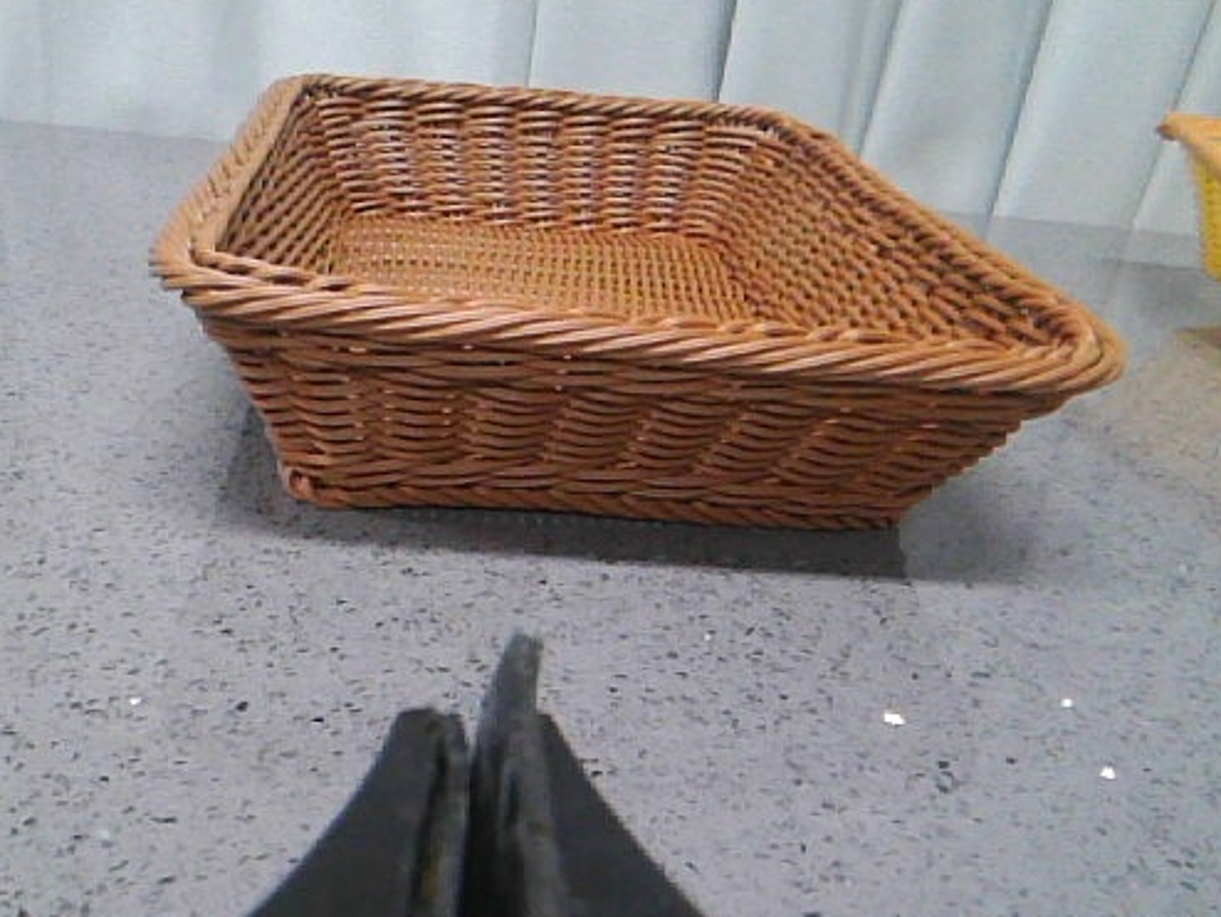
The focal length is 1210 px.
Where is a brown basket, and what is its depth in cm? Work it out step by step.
Pixel: (488, 367)
Opposite edges: (167, 284), (1103, 324)
Span in pixels = √((1103 − 167)² + (324 − 284)²) = 937 px
True span ≈ 23.4 cm
Distance = focal length × true span / span in pixels = 1210 × 23.4 / 937 = 30.2 cm
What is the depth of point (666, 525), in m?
0.335
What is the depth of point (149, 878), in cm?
20.1
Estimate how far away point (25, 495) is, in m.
0.313
